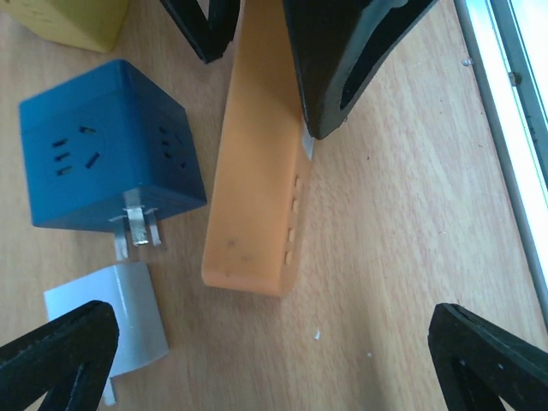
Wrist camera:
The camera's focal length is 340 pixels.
1. Suppose someone exchanges the positions of the blue socket cube @ (104,145) and the orange power strip @ (258,171); where would the orange power strip @ (258,171) sit relative to the blue socket cube @ (104,145) in the photo, right or left?
Left
2. Using only one horizontal arrow key, which one, left or right, walks a crosshair from the blue socket cube @ (104,145) onto the orange power strip @ (258,171)?
Right
